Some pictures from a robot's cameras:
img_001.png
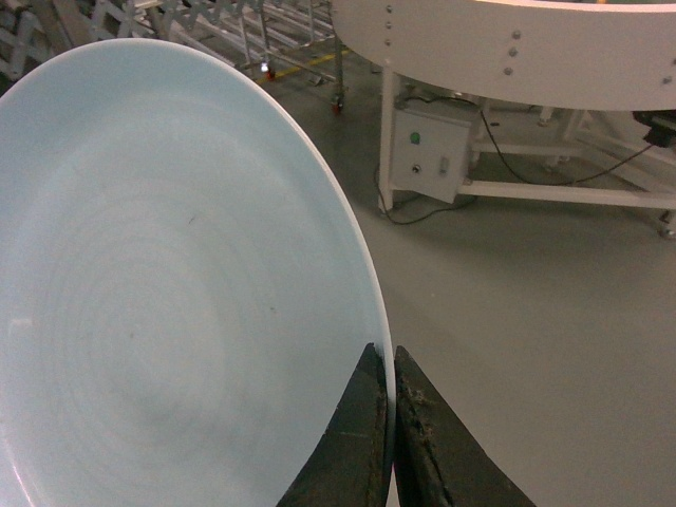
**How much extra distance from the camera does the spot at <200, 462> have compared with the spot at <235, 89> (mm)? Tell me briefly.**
Around 26 millimetres deeper.

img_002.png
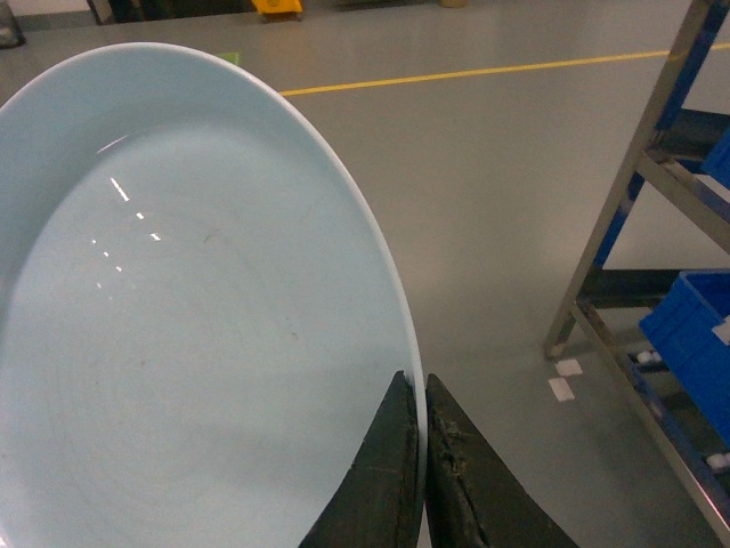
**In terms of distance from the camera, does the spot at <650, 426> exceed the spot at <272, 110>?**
yes

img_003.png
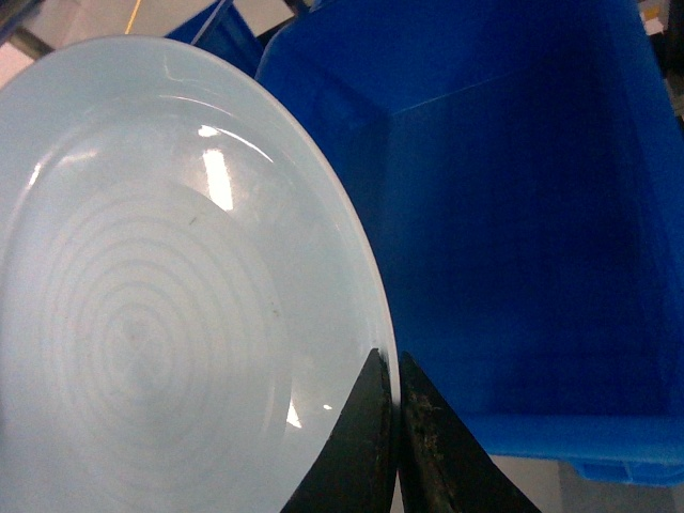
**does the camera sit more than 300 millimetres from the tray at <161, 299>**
no

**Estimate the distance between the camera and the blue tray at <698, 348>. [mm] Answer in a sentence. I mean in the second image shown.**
I'd say 939 millimetres.

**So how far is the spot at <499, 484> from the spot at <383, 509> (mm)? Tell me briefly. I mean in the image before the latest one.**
About 18 millimetres apart.

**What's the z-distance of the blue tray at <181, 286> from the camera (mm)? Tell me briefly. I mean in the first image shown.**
Around 130 millimetres.

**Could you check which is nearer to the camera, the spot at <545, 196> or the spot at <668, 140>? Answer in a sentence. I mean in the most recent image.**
The spot at <668, 140> is closer to the camera.

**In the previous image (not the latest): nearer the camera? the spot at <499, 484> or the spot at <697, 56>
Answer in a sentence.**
The nearer one is the spot at <499, 484>.

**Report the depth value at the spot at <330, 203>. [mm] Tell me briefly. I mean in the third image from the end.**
Looks like 95 millimetres.

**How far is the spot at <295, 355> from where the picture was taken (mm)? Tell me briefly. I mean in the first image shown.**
Roughly 109 millimetres.

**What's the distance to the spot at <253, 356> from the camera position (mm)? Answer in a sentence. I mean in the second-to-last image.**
I'd estimate 123 millimetres.

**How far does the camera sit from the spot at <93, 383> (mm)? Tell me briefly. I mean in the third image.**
Close to 141 millimetres.

